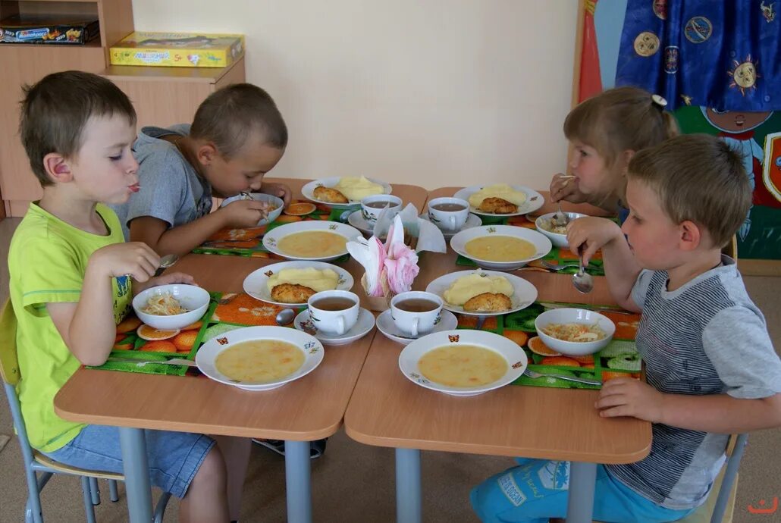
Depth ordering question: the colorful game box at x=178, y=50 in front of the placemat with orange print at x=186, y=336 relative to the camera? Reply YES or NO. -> NO
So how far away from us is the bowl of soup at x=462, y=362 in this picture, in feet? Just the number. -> 6.5
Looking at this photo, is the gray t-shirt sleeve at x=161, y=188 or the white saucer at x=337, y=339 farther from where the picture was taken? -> gray t-shirt sleeve
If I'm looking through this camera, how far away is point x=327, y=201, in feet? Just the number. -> 8.9
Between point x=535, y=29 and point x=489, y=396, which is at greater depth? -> point x=535, y=29
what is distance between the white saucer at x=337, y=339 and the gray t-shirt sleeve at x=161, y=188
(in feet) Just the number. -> 2.1
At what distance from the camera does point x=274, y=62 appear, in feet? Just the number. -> 13.7
